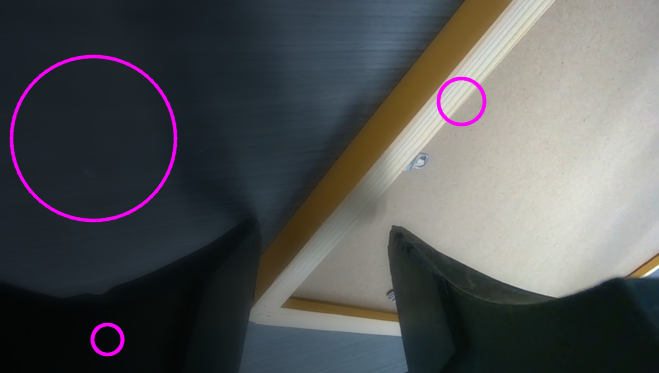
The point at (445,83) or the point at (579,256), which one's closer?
Out of the point at (579,256) and the point at (445,83), closest to the camera is the point at (445,83).
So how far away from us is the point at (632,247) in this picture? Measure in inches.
Looking through the camera, the point at (632,247) is about 12.5 inches away.
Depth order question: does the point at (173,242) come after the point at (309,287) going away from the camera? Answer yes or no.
no
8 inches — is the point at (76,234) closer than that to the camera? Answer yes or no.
yes
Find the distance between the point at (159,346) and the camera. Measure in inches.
From the lens, the point at (159,346) is about 2.4 inches away.
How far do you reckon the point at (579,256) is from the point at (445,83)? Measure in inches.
The distance from the point at (579,256) to the point at (445,83) is 9.9 inches.
